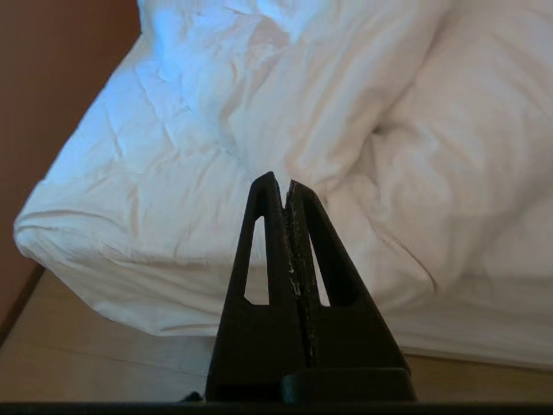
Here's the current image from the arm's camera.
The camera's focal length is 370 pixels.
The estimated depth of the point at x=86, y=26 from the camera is 1.87 metres.
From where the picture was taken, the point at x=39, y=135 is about 1.63 metres away.
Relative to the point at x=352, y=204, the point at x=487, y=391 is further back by 0.43 metres.
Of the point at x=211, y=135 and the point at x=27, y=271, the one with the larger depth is the point at x=27, y=271.
